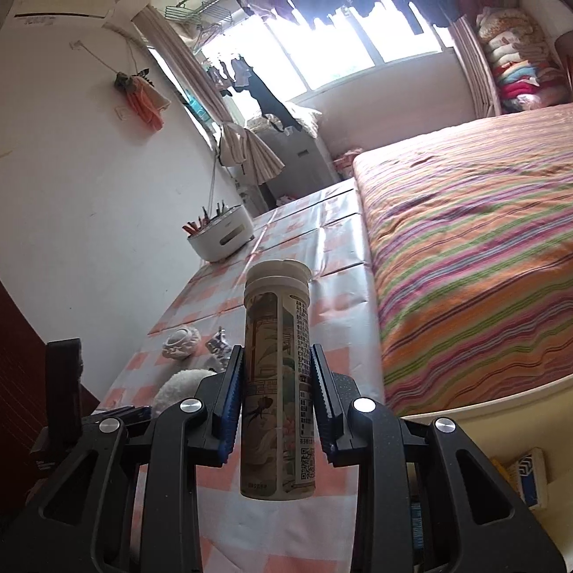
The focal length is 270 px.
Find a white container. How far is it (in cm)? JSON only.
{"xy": [277, 468], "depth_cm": 8.0}
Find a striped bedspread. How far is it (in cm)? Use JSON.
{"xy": [497, 221], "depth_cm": 29.3}
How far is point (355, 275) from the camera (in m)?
0.412
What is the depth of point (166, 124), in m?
1.237
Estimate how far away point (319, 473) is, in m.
0.184
